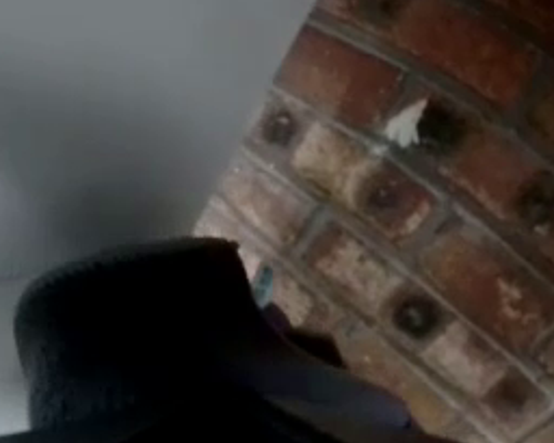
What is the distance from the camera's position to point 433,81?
20.3 centimetres

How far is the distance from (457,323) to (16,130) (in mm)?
273

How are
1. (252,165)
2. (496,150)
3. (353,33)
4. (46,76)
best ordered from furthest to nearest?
1. (252,165)
2. (353,33)
3. (496,150)
4. (46,76)

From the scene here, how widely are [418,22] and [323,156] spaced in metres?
0.118

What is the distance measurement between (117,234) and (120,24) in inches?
3.87

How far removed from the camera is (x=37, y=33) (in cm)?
6.6

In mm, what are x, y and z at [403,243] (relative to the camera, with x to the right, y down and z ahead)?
(92, 15, 231)

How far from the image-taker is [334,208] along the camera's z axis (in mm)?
251

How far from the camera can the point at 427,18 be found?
0.646ft

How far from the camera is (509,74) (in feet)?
0.593

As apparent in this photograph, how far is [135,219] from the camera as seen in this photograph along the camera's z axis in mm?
153

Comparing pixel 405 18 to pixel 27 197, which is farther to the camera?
pixel 405 18

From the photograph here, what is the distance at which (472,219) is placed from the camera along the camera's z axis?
0.207 m

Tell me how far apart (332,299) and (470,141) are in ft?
0.513

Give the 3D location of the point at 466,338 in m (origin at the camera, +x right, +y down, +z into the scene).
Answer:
(0.141, 0.085, 0.219)

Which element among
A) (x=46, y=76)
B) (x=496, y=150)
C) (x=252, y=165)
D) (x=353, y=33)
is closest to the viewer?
(x=46, y=76)

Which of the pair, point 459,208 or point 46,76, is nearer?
point 46,76

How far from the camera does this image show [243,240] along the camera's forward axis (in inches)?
11.55

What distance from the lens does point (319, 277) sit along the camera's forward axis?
10.45 inches

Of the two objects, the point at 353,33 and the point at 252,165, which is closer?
the point at 353,33

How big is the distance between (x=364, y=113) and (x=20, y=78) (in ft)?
0.692

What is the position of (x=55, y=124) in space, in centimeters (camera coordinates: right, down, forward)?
(-7.0, -3.1, 8.7)

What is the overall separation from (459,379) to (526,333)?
0.061 metres
